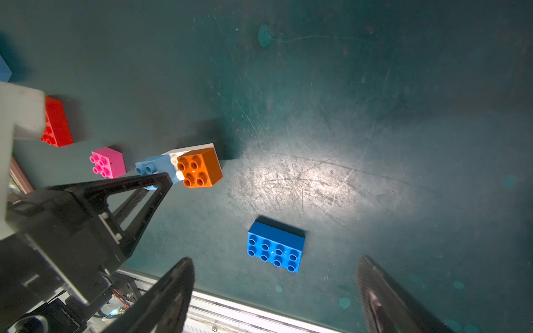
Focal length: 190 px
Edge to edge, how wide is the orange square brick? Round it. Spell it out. four centimetres
